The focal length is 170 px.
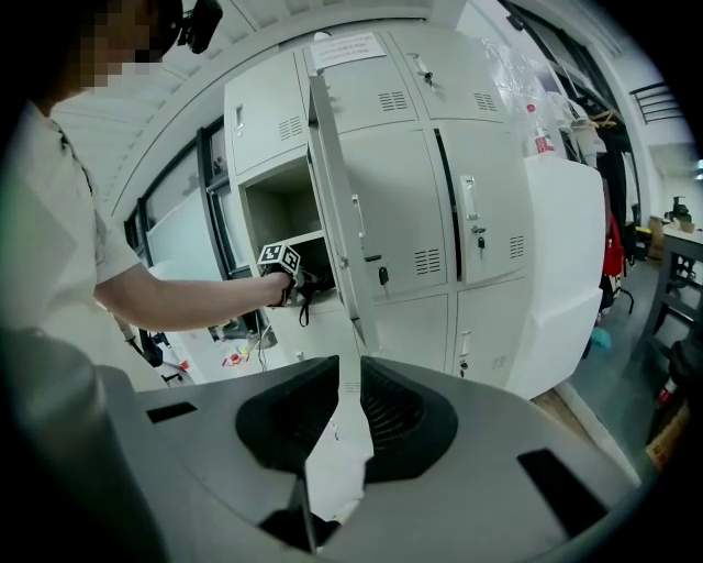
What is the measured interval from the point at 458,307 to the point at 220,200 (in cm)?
186.2

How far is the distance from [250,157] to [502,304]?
911 millimetres

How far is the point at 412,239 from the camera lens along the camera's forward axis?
40.9 cm

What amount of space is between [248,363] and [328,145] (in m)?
1.43

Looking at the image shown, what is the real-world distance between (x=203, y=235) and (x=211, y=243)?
19.9 centimetres

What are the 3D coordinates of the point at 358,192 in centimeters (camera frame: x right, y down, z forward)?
(1.8, -21.9, 39.2)

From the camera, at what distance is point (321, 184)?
0.28 meters

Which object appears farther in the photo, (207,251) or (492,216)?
(207,251)

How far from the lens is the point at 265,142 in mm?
374

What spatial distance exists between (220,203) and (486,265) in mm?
1869

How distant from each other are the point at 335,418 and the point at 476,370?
66.9 centimetres

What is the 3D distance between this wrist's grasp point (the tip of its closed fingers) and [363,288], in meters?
0.12

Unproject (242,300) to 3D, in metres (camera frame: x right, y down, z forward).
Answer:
(-0.240, 0.047, 0.324)

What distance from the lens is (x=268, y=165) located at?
1.297 feet

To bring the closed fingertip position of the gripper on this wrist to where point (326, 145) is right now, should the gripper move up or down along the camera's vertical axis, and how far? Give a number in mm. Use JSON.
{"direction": "up", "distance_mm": 215}

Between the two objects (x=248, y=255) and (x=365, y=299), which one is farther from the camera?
(x=248, y=255)

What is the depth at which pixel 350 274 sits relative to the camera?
213mm

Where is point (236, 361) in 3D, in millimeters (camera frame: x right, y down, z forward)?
(-863, 614, 1027)

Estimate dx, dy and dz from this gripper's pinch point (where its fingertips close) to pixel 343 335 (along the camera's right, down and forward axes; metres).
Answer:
(-0.020, 0.129, 0.412)

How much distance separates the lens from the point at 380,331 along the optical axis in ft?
1.63

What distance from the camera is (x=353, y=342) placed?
522mm

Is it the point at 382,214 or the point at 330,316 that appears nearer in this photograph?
the point at 382,214

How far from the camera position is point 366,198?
394 mm

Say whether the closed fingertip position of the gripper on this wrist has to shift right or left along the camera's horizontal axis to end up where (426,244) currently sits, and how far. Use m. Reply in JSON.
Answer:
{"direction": "right", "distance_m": 0.204}

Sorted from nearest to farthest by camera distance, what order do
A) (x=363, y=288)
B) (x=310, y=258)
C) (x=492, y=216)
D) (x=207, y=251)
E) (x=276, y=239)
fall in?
1. (x=363, y=288)
2. (x=492, y=216)
3. (x=276, y=239)
4. (x=310, y=258)
5. (x=207, y=251)

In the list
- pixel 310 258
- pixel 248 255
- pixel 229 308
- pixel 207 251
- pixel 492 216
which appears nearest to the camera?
pixel 229 308

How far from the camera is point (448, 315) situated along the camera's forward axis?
1.497 ft
